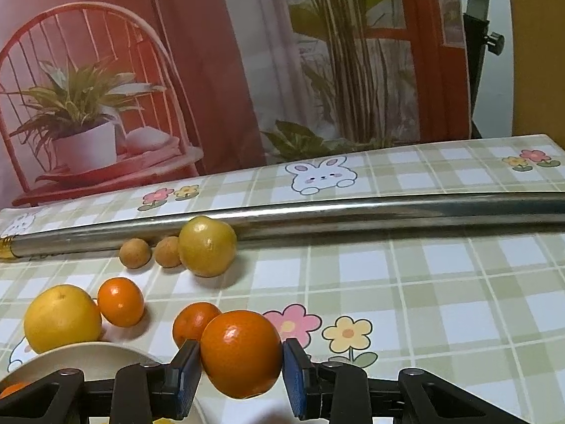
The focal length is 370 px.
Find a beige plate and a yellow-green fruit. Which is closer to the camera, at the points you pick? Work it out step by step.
Beige plate: pixel (99, 361), depth ≈ 23.8 cm
Yellow-green fruit: pixel (207, 241), depth ≈ 29.4 cm
Depths: 23.8 < 29.4
Closer: beige plate
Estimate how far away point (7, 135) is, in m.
0.68
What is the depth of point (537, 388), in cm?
15.6
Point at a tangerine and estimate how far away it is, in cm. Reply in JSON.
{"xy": [121, 302], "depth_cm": 27.7}
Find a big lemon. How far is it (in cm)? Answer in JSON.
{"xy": [63, 316], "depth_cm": 25.3}
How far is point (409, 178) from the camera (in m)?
0.37
